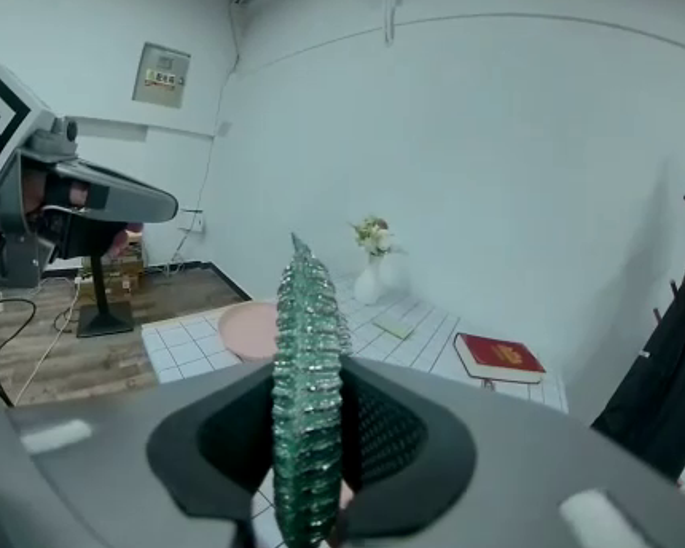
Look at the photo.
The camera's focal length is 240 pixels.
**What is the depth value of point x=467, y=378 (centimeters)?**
The camera is 63.1 centimeters from point x=467, y=378.

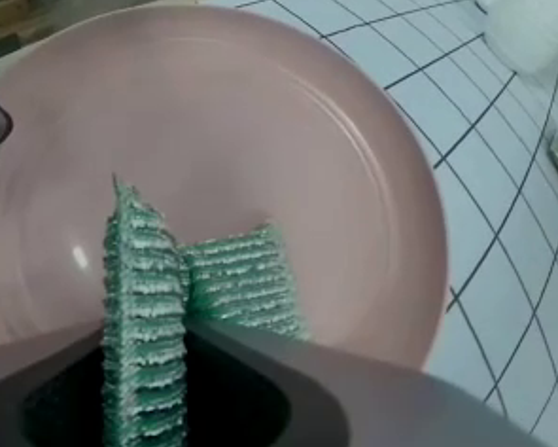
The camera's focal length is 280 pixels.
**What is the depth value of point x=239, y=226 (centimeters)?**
The camera is 14.2 centimeters from point x=239, y=226.

